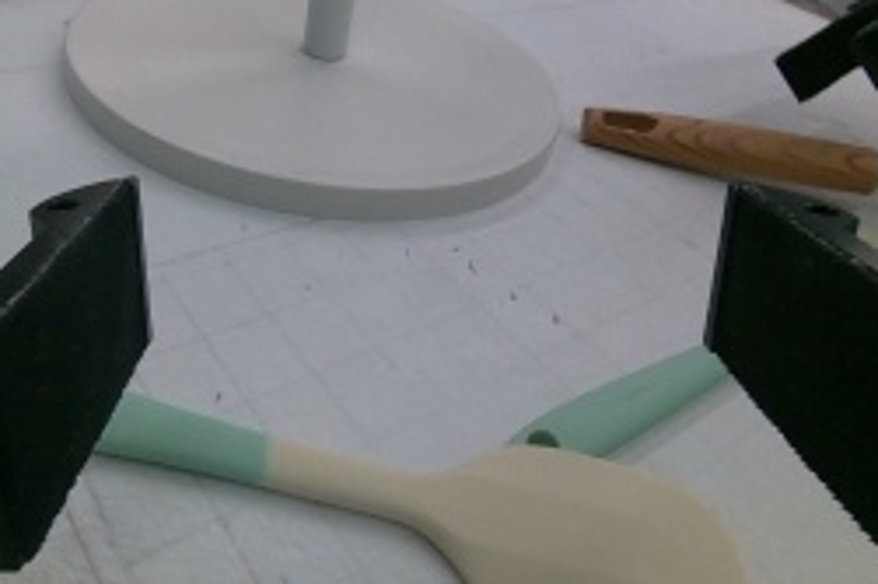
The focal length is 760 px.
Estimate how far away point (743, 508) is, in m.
0.182
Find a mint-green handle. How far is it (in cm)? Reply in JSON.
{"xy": [617, 410], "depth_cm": 19.3}
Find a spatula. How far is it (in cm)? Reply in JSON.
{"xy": [561, 529], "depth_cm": 16.1}
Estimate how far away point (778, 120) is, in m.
0.387
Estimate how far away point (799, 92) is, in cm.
34.3
